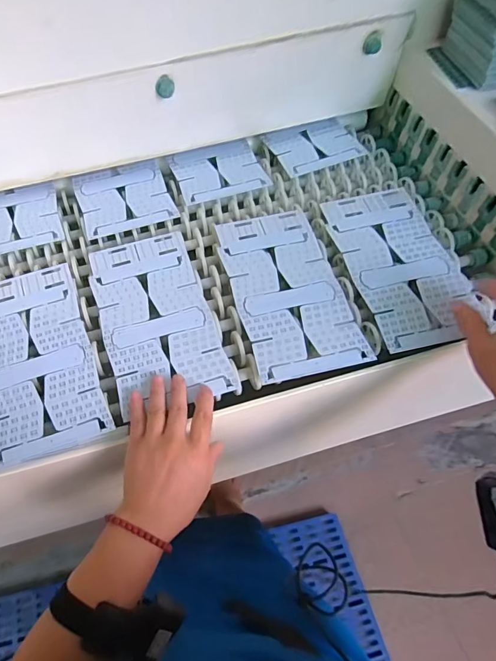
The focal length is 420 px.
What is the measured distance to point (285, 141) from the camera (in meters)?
0.70

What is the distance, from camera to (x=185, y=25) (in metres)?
0.82

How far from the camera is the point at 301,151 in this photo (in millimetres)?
687

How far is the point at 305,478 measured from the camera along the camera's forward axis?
133.9cm

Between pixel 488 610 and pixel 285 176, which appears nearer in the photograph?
pixel 285 176

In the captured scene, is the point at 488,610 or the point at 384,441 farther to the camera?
the point at 384,441

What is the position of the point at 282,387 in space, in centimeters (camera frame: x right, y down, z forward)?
(3.6, 6.9, 49.3)

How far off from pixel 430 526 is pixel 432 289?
3.544 ft

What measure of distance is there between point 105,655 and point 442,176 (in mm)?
709

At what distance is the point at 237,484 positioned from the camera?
4.249ft

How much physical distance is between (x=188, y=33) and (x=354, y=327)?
2.232ft

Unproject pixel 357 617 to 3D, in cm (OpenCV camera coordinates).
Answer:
(29.2, 78.5, 112.1)

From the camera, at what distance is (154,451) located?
1.226 ft

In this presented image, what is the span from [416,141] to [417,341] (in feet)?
1.15

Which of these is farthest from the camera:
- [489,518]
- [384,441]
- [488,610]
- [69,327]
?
[384,441]

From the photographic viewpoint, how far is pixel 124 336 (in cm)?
47.4

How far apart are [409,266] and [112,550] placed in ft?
1.55

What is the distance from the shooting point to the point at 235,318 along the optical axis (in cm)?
50.7

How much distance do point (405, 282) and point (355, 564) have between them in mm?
952

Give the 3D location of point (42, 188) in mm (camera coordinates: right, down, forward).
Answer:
(-303, -205, 604)

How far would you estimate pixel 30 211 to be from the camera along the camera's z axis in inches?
22.80

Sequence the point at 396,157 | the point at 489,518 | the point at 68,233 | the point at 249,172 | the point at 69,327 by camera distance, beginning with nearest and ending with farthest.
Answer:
the point at 489,518 < the point at 69,327 < the point at 68,233 < the point at 249,172 < the point at 396,157

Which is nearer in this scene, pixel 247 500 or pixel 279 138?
pixel 279 138
